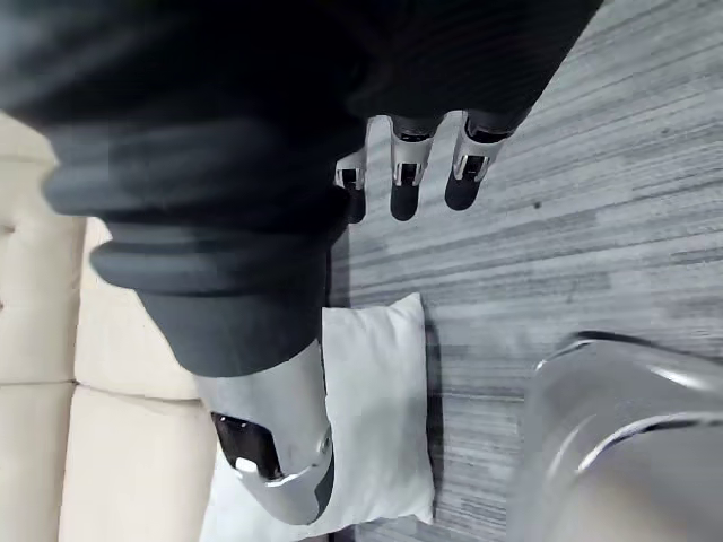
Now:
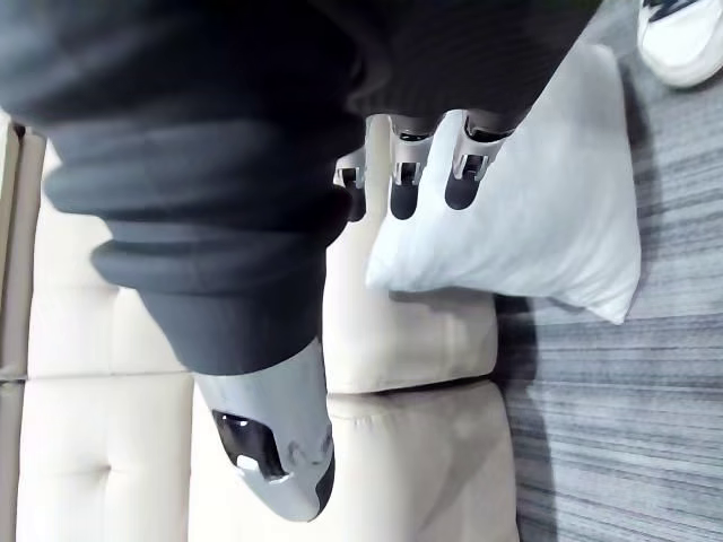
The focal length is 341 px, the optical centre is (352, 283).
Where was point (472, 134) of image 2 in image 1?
on the gripper
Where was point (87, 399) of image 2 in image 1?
out of view
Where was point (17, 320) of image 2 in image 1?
out of view
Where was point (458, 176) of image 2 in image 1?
on the gripper
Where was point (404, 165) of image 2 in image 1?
on the gripper
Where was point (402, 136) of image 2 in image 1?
on the gripper
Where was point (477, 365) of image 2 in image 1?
hidden
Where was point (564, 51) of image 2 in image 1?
on the gripper
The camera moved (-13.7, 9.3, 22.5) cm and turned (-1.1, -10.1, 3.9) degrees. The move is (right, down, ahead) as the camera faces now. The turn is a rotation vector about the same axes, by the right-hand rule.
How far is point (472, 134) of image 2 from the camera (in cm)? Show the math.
Same point in image 1: it moves with the camera, so can't triangulate
Depth by eye ≈ 13.1 cm
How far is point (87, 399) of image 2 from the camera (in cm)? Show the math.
Same point in image 1: out of view, so can't triangulate
Depth by eye ≈ 86.0 cm
